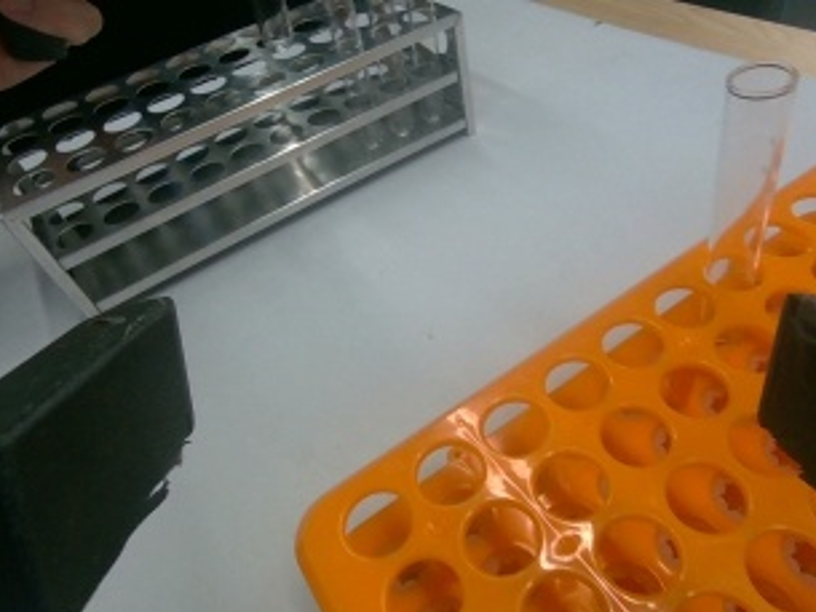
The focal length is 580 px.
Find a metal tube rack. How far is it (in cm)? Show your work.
Location: (140, 212)
Opposite edges: (13, 233), (465, 52)
Size in pixels = sqrt((465 - 13)^2 + (233 - 52)^2) = 487 px
True size: about 24.1 cm
Distance = focal length * true size / size in pixels = 580 * 24.1 / 487 = 28.7 cm
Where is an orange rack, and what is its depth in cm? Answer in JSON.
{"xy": [592, 511], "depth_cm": 14.3}
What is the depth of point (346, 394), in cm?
24.1
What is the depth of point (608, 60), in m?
0.400
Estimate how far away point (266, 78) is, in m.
0.294
